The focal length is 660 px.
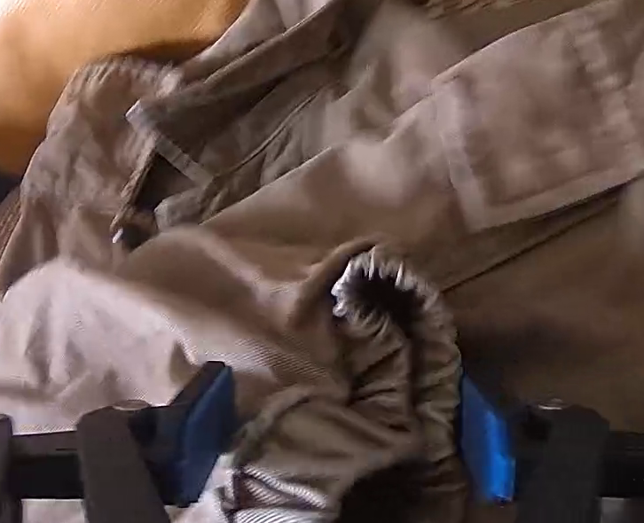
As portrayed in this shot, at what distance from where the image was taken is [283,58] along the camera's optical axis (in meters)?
0.268

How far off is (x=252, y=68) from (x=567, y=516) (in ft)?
0.767

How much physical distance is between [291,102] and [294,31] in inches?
1.19

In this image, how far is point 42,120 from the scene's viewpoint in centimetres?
42.1

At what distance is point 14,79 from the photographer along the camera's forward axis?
388mm

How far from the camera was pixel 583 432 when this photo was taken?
8.8cm

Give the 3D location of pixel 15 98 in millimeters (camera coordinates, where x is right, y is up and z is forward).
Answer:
(-209, 109, 406)

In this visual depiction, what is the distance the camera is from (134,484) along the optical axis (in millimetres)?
76

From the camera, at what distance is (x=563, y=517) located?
0.067 m

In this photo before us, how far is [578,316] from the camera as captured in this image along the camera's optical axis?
0.163 meters

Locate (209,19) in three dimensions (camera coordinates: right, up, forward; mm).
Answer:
(-60, 127, 329)

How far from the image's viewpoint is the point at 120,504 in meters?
0.072

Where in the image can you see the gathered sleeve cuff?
[397, 336]

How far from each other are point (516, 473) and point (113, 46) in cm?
33.5
